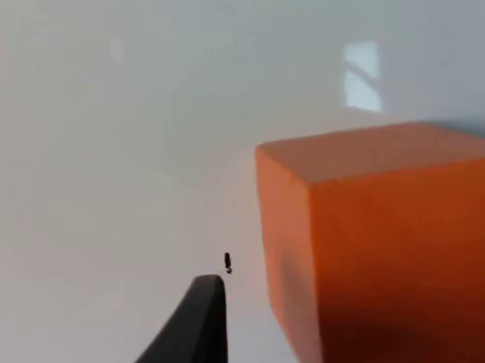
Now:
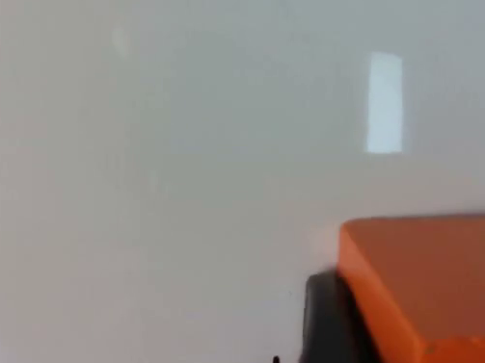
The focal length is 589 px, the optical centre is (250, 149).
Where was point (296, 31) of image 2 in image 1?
[228, 3]
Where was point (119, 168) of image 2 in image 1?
[97, 113]
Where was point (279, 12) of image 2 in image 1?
out of view
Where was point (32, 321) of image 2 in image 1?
[37, 234]
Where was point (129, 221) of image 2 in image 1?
[107, 155]
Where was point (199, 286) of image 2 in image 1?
[164, 204]
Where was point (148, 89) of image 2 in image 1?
[116, 52]
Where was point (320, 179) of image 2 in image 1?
[254, 118]
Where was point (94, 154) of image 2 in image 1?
[78, 104]
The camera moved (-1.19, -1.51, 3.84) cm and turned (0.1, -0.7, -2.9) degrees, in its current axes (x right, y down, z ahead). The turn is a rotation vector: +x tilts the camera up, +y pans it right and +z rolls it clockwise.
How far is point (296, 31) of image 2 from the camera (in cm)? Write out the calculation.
Same point in image 1: (228, 3)
Lens distortion: small
Corrected for the turn = (228, 3) rotated by (-0.1, 0.7, 2.9) degrees = (243, 3)
Shift in x = 243 - 296 = -53 px
Pixels from centre = 243 - 250 = -7 px
Depth = (focal length × move right - pixels from centre × move ahead) / shift = (589 × (-1.19) - (-7) × 3.84) / (-53) = (-700.91 - (-26.88)) / (-53) = -674.03 / (-53) = 12.7 cm
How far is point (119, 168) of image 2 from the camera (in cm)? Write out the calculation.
Same point in image 1: (97, 113)
Lens distortion: small
Corrected for the turn = (97, 113) rotated by (-0.1, 0.7, 2.9) degrees = (107, 107)
Shift in y = 107 - 168 = -61 px
Pixels from centre = 107 - 149 = -42 px
Depth = (focal length × move down - pixels from centre × move ahead) / shift = (589 × (-1.51) - (-42) × 3.84) / (-61) = (-889.39 - (-161.28)) / (-61) = -728.11 / (-61) = 11.9 cm
